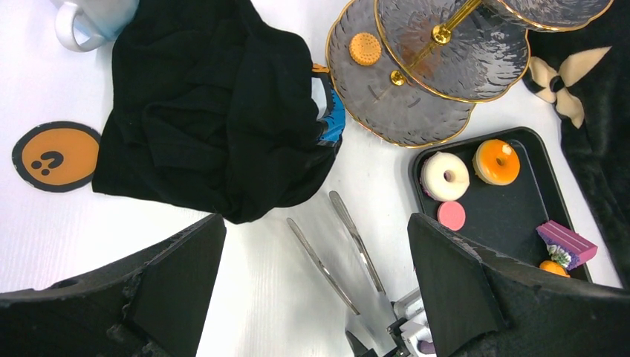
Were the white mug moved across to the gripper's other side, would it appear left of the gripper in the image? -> No
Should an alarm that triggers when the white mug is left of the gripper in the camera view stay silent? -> No
